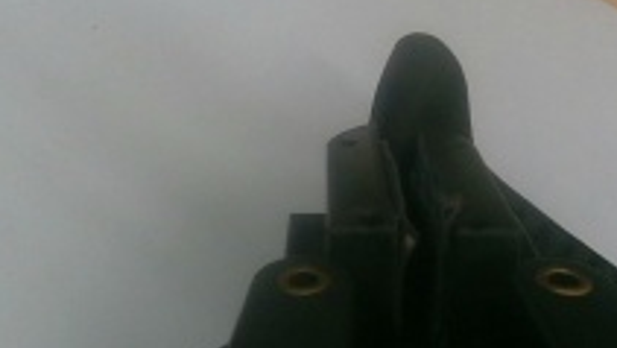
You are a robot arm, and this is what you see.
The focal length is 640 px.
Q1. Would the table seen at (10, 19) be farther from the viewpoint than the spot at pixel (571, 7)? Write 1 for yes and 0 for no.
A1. 0

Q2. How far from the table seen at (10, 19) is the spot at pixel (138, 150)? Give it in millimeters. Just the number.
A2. 57

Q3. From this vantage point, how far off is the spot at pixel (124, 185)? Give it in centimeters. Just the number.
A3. 15.8

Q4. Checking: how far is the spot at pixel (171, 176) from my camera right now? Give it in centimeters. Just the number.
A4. 16.0

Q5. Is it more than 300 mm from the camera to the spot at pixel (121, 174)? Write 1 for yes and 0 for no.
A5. 0

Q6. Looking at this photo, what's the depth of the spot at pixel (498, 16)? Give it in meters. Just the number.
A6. 0.200

